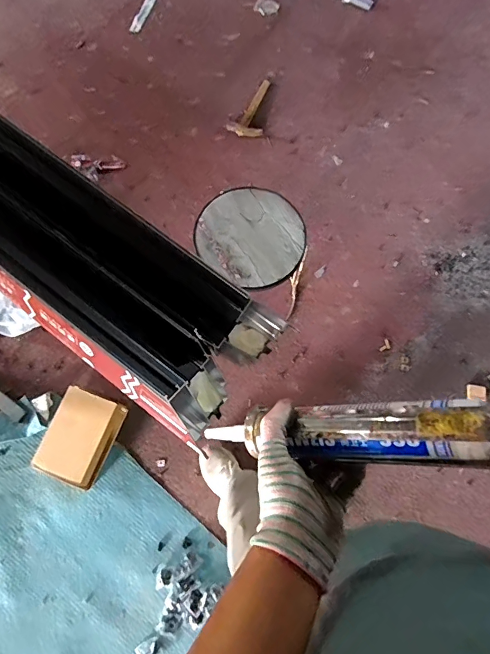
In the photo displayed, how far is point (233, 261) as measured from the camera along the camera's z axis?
1.088 metres

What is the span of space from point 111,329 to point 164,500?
101.6 centimetres

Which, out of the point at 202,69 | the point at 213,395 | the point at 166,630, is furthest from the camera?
the point at 202,69

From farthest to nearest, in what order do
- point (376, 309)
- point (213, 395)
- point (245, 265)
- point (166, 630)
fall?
point (376, 309) > point (166, 630) > point (245, 265) > point (213, 395)

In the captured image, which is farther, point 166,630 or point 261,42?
point 261,42

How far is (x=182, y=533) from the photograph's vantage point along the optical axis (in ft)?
4.311

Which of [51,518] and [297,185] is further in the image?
[297,185]

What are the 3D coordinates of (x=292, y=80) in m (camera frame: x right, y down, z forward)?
(0.207, -1.063, 1.838)

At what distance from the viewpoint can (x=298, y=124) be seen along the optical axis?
1791 millimetres

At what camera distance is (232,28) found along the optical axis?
2.063 metres

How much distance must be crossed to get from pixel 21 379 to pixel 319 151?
144.8 cm

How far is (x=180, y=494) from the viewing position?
1359 mm

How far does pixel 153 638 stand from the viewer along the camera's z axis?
48.98 inches

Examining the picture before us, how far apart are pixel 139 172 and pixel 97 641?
1.626 m

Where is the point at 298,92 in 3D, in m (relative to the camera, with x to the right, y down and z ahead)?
(0.229, -1.008, 1.830)

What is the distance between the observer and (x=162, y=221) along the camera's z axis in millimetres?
1611

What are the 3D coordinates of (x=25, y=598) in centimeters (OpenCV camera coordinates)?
(-65.7, 81.0, 126.9)

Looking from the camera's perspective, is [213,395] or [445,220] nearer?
[213,395]

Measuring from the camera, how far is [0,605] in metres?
1.268

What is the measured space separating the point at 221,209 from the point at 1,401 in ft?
3.130

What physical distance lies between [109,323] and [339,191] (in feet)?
4.673

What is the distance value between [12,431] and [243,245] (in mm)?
968

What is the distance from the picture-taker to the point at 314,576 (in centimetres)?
32.9
